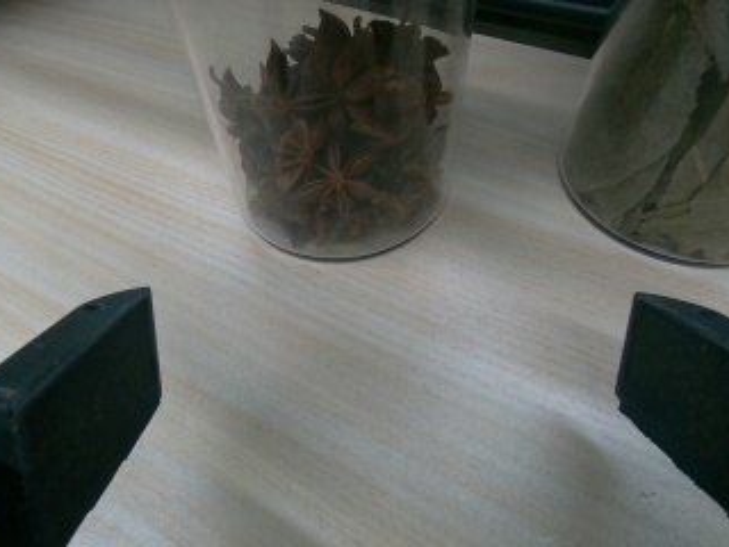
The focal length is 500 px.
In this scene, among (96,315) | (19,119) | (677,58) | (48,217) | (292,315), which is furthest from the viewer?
(19,119)

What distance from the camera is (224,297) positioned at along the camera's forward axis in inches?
5.13

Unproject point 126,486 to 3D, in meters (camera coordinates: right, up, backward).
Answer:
(-0.051, -0.046, -0.104)

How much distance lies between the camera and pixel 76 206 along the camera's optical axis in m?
0.152

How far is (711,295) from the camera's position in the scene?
4.97 inches

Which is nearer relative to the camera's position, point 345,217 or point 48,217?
point 345,217

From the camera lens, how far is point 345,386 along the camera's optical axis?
0.378ft

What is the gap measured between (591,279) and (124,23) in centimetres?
21.8

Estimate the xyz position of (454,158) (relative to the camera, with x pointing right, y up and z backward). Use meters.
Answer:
(0.028, 0.036, -0.158)

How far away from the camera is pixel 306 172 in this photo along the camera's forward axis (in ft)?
0.373

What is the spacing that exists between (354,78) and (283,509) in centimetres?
8.8

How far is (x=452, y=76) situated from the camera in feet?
0.363

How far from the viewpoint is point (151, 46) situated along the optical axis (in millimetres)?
203

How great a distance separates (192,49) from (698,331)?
10.3cm

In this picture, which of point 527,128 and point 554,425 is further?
point 527,128

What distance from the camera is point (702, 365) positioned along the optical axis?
0.235 feet

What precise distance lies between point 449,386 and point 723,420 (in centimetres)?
5.5

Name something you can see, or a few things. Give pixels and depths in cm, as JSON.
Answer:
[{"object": "star anise jar", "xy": [347, 124], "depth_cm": 10.4}]
